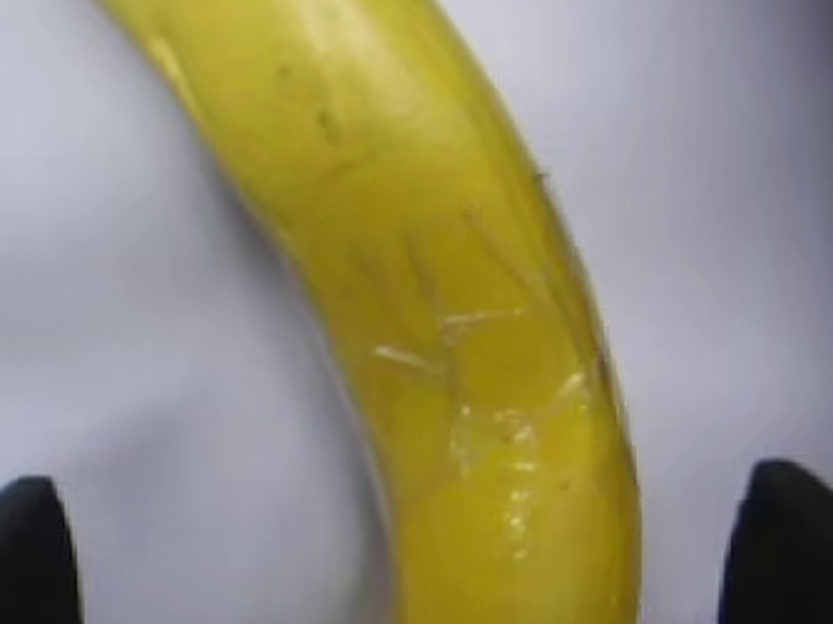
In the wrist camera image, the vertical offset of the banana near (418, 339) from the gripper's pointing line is 20 millimetres up.
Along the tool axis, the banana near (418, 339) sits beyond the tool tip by 12 millimetres.
